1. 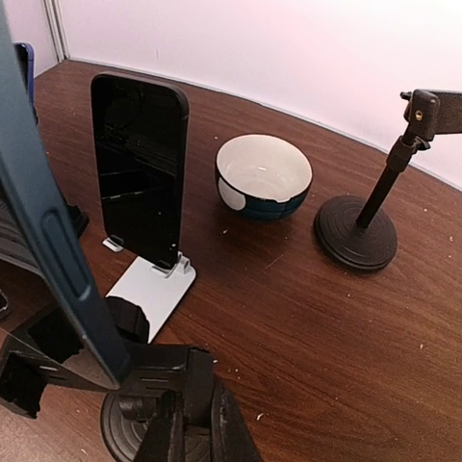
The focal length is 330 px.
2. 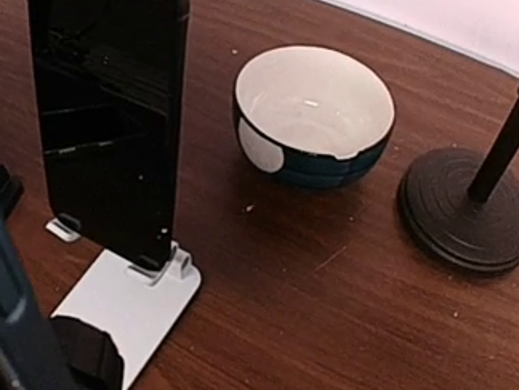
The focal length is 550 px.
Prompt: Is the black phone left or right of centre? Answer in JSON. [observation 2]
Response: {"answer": "left"}

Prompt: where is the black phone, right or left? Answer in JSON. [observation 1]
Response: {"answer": "left"}

